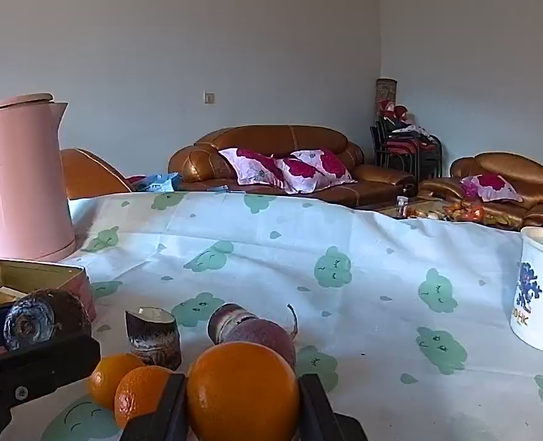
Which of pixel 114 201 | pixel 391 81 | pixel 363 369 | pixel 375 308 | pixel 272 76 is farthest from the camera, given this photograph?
pixel 391 81

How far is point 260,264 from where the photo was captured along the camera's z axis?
431 mm

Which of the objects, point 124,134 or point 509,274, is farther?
point 124,134

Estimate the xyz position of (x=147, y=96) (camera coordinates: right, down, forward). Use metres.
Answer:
(-0.896, -0.960, 2.661)

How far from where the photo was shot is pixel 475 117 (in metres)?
3.715

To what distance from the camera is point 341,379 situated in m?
0.246

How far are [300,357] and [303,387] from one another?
0.589 ft

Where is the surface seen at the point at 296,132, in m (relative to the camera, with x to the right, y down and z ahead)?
(0.229, -0.795, 3.390)

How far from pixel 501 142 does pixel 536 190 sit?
2.706ft

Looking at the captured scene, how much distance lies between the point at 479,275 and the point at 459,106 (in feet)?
13.678

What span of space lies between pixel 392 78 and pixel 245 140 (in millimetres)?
2494

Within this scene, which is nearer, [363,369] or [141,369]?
[141,369]

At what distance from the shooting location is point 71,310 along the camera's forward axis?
5.21 inches

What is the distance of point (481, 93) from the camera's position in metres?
3.616

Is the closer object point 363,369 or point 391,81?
point 363,369

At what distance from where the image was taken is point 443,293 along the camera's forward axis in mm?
384

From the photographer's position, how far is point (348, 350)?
279 mm

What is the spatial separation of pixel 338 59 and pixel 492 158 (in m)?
1.932

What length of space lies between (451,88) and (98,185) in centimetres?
395.8

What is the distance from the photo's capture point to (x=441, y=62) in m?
3.879

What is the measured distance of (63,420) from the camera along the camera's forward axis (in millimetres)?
188

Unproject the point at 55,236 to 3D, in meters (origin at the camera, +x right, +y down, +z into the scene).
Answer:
(-0.286, 0.013, 0.452)

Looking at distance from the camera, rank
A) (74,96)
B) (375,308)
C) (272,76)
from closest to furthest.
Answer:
(375,308) < (74,96) < (272,76)
